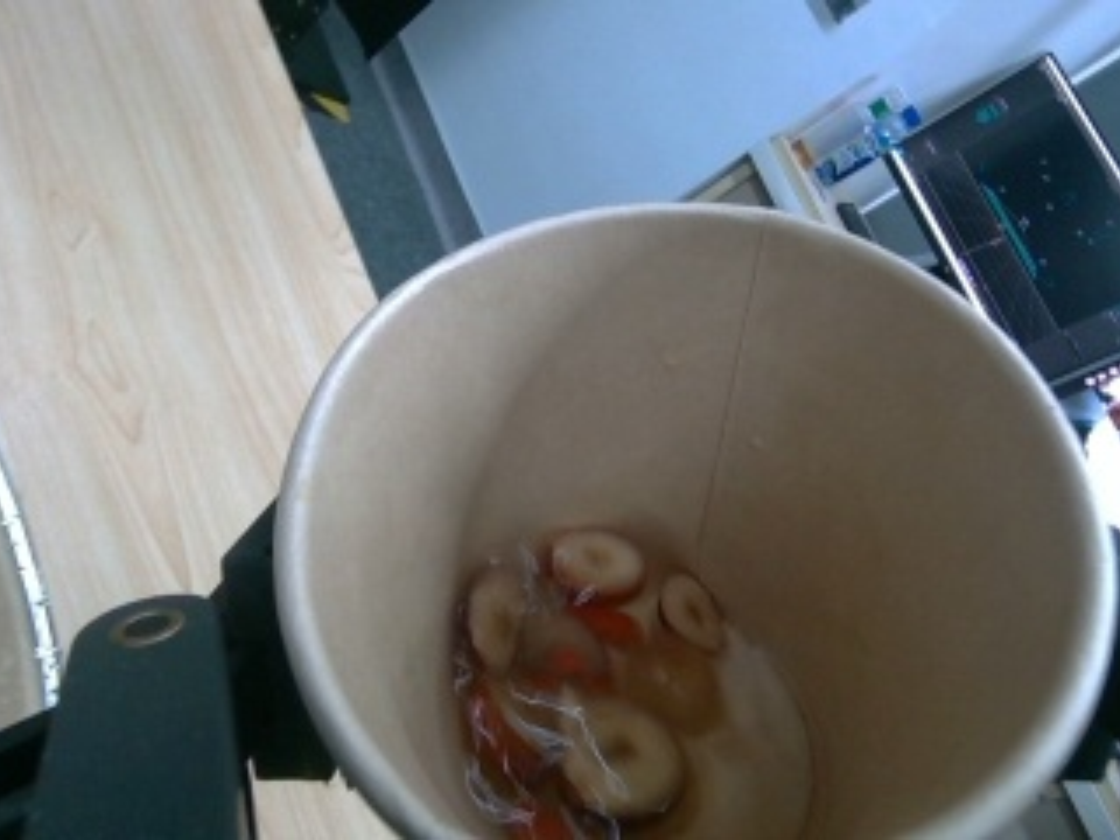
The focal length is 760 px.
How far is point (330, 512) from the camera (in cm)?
7.4
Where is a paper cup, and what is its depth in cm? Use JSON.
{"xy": [687, 376], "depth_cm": 11.6}
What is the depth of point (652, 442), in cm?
12.7
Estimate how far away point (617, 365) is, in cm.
11.4
